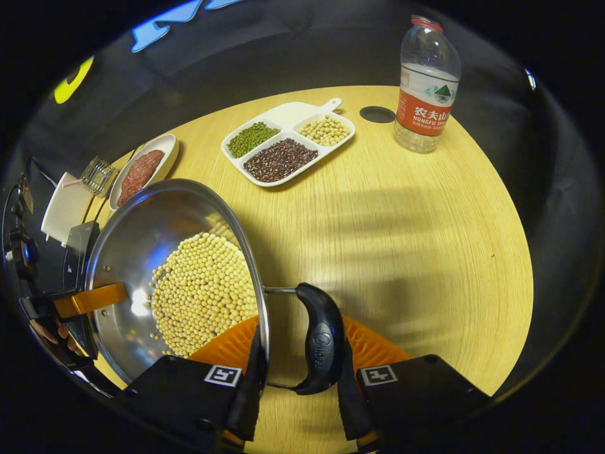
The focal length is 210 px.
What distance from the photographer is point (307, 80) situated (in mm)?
334

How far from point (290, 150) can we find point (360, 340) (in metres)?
0.23

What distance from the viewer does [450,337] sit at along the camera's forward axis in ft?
0.38

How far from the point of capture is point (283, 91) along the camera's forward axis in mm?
361

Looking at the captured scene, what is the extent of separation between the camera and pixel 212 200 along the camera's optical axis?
0.14 m

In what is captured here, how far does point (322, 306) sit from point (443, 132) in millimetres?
320

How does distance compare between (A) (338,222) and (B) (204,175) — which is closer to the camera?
(A) (338,222)

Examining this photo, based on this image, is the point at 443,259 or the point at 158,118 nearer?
the point at 443,259

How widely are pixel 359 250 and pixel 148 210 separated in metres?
0.23

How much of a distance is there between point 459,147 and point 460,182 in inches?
3.33

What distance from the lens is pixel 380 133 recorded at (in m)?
0.24

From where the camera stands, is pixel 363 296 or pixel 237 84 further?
pixel 237 84

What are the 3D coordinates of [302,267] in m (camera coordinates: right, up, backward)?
(0.000, -0.041, -0.178)

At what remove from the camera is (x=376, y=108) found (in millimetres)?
277

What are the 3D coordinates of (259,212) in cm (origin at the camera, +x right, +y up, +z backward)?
(-4.7, 1.9, -21.9)

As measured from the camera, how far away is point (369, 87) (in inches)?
12.77

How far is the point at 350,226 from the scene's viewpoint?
0.613 feet
